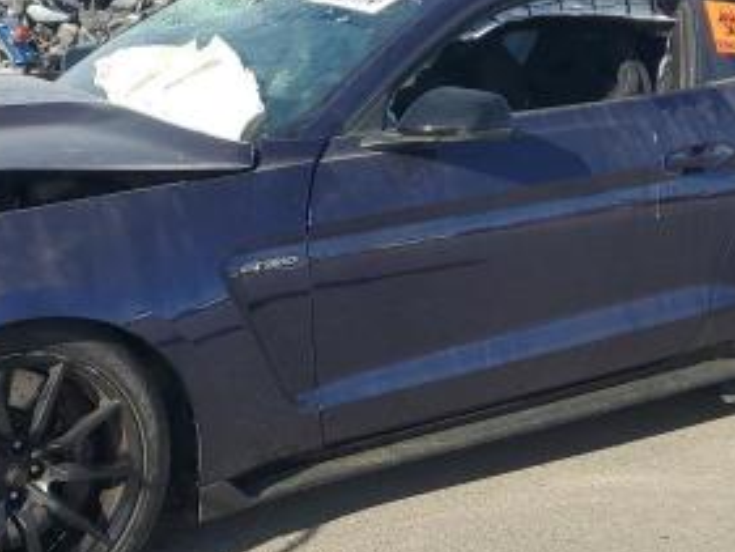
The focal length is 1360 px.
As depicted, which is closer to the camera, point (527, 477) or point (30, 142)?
point (30, 142)

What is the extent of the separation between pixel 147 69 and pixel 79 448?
1.41 meters

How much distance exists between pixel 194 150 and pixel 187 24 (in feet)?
3.80

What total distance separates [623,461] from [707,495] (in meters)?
0.32

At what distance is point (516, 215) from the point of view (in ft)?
12.7

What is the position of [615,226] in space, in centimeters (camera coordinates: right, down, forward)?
(73, -15, 409)

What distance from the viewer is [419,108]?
3615 mm

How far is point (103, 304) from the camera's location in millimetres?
3193

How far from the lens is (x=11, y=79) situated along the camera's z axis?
14.8 feet

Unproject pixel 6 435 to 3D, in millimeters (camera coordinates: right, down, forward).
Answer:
(-858, 379, 3172)

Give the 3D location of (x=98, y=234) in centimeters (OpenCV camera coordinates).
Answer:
(-65, -10, 325)

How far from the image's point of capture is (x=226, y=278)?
338 centimetres

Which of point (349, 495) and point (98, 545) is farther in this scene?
point (349, 495)

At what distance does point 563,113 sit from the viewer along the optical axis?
409 cm

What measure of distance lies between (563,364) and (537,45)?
1.03 meters

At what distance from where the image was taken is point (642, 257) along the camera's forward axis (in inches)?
164

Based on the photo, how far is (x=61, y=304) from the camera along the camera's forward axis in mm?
3135

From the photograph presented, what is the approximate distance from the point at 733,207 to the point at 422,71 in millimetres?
1166

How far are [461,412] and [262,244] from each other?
852 mm

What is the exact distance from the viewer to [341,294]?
3569 mm

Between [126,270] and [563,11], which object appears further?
[563,11]
